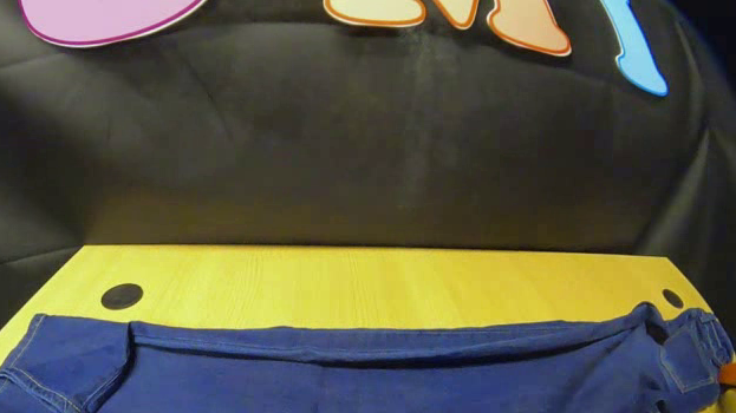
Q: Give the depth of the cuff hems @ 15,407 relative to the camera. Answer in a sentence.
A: The cuff hems @ 15,407 appears at a camera distance of 167 mm.
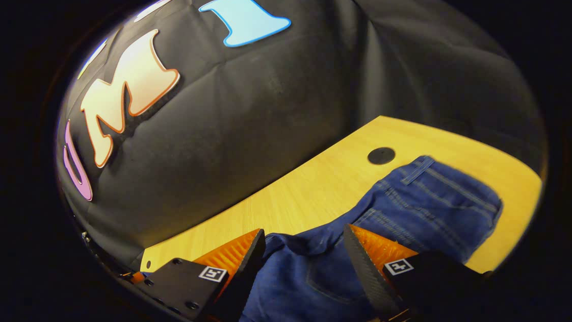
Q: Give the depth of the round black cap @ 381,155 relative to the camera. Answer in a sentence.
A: The round black cap @ 381,155 appears at a camera distance of 293 mm.
